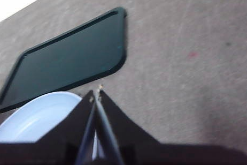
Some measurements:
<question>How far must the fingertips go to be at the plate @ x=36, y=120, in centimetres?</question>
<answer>25.2</answer>
